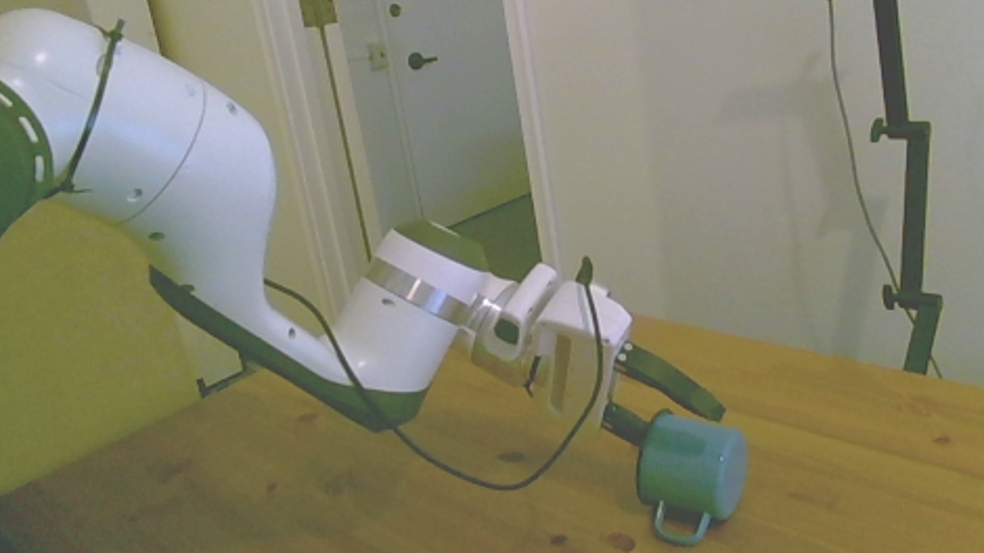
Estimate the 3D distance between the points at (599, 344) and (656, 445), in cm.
14.4
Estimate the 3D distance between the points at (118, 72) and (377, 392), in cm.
31.0
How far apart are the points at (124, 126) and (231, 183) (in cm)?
7.2
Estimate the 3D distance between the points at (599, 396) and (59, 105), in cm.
48.2
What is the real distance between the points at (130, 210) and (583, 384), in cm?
40.0
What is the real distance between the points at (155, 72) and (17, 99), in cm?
9.0
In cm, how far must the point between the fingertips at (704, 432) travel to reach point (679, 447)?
4.3
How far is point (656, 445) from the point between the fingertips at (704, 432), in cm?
5.7
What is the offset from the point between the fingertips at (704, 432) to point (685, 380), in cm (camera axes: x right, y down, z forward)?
-2.0, -5.2, -2.6
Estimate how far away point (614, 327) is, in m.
0.679
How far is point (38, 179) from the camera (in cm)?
42.8
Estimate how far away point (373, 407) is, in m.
0.654
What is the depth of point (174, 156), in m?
0.498
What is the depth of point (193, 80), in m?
0.530
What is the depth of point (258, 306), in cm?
57.9
